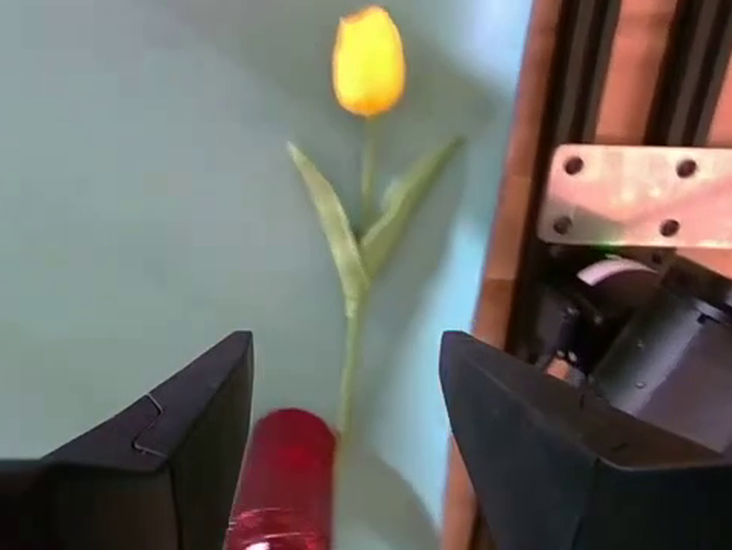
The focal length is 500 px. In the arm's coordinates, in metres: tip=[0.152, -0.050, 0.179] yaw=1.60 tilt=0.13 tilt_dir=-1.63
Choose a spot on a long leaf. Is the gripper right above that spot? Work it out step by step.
Long leaf: pixel (336, 228)
Where the gripper would land: (374, 195)
Offset right in the image ≈ -0.021 m
Offset up in the image ≈ -0.018 m
Image right, in the arm's axes = (cos(yaw), sin(yaw)) = (cos(1.60), sin(1.60)) = (-0.029, 1.000)
Image up, in the arm's axes = (-sin(yaw), cos(yaw)) = (-1.000, -0.029)
Move = offset right × image right + offset up × image up = -0.021 × (-0.029, 1.000) + (-0.018) × (-1.000, -0.029) = (0.019, -0.020) m
Goal = tip + move = (0.152, -0.050) + (0.019, -0.020) = (0.171, -0.070) m
Length of the move = √(0.019² + (-0.020)²) = 0.028 m
Lined up (within 0.02 m)? 0.028 ≥ 0.02, so no
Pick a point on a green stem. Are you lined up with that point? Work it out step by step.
Green stem: pixel (367, 220)
Where the gripper would land: (374, 195)
Offset right in the image ≈ -0.003 m
Offset up in the image ≈ -0.014 m
Image right, in the arm's axes = (cos(yaw), sin(yaw)) = (cos(1.60), sin(1.60)) = (-0.029, 1.000)
Image up, in the arm's axes = (-sin(yaw), cos(yaw)) = (-1.000, -0.029)
Move = offset right × image right + offset up × image up = -0.003 × (-0.029, 1.000) + (-0.014) × (-1.000, -0.029) = (0.014, -0.003) m
Goal = tip + move = (0.152, -0.050) + (0.014, -0.003) = (0.166, -0.053) m
Length of the move = √(0.014² + (-0.003)²) = 0.014 m
Lined up (within 0.02 m)? 0.014 < 0.02, so yes
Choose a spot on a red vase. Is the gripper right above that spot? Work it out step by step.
Red vase: pixel (281, 509)
Where the gripper would land: (374, 195)
Offset right in the image ≈ -0.040 m
Offset up in the image ≈ -0.153 m
Image right, in the arm's axes = (cos(yaw), sin(yaw)) = (cos(1.60), sin(1.60)) = (-0.029, 1.000)
Image up, in the arm's axes = (-sin(yaw), cos(yaw)) = (-1.000, -0.029)
Move = offset right × image right + offset up × image up = -0.040 × (-0.029, 1.000) + (-0.153) × (-1.000, -0.029) = (0.154, -0.036) m
Goal = tip + move = (0.152, -0.050) + (0.154, -0.036) = (0.306, -0.086) m
Length of the move = √(0.154² + (-0.036)²) = 0.158 m
Lined up (within 0.02 m)? 0.158 ≥ 0.02, so no
